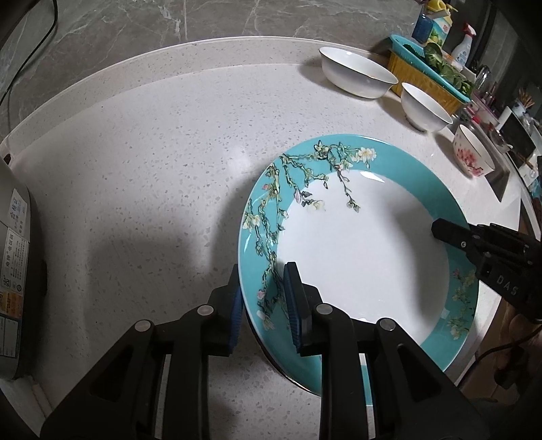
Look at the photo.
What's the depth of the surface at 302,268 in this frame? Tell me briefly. Close to 0.136 m.
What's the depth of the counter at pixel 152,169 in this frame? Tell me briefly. Close to 0.183 m.
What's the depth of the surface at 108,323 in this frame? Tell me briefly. Close to 0.112 m.
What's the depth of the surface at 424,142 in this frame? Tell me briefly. Close to 0.269 m.
